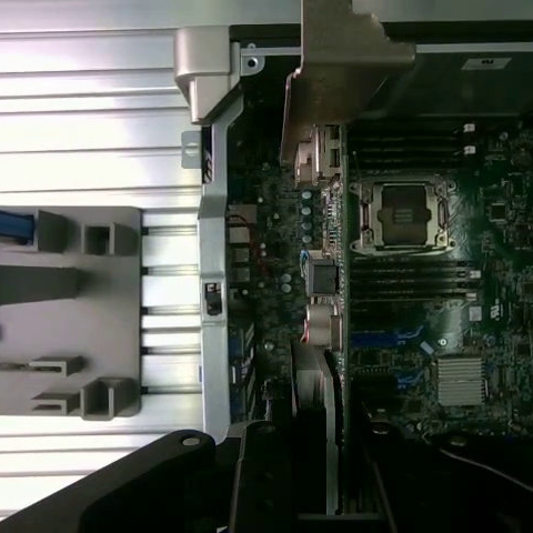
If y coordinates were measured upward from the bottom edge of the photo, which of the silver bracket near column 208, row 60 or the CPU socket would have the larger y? the silver bracket
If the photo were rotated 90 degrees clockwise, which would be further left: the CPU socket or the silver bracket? the CPU socket
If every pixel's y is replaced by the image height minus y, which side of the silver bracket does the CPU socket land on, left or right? right
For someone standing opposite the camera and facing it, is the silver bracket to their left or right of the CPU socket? right
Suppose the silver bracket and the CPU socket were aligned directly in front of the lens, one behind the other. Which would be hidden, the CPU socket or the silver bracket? the CPU socket
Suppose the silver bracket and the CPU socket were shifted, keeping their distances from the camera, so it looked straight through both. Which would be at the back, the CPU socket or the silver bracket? the CPU socket
